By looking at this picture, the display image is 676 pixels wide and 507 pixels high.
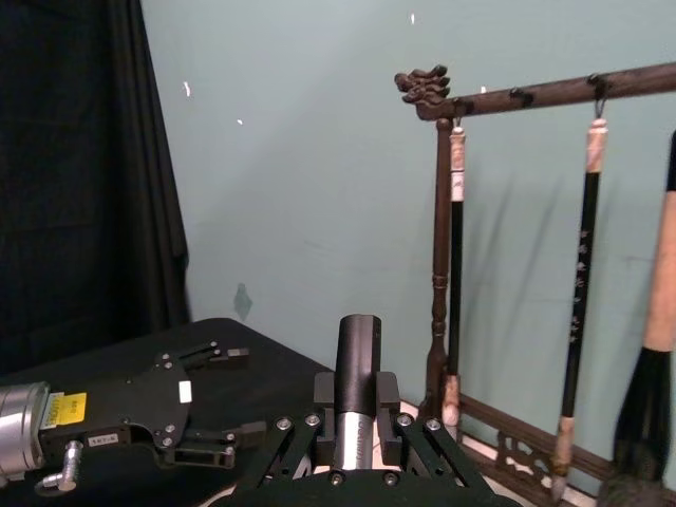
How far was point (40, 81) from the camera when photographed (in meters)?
0.753

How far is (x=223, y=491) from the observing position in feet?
1.268

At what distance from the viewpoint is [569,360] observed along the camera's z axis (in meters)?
0.254

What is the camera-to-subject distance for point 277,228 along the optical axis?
65.8 cm

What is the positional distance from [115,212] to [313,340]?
536 mm

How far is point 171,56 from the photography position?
0.804 m

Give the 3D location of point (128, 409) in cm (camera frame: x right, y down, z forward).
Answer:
(-14.6, 11.0, 29.1)

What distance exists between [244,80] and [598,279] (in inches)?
21.95

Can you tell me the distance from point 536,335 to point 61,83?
90.1 cm

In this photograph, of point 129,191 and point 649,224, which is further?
point 129,191

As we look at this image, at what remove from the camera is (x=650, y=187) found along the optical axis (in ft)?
1.001

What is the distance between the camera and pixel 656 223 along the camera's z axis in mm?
306

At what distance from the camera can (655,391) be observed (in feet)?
0.711

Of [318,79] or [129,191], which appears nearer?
[318,79]

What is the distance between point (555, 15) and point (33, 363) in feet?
3.117

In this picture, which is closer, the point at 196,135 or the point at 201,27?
the point at 201,27

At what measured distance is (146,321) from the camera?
2.985 feet

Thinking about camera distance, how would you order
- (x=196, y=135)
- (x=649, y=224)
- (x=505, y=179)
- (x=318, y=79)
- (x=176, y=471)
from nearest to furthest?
(x=649, y=224), (x=505, y=179), (x=176, y=471), (x=318, y=79), (x=196, y=135)

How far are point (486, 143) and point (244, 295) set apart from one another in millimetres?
522

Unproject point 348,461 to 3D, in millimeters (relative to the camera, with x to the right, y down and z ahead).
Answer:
(4, 72, 144)

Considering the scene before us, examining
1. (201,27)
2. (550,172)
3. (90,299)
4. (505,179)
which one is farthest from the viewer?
(90,299)

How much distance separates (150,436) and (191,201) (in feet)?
2.055

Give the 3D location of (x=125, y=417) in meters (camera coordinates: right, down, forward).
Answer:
(-0.146, 0.114, 0.285)
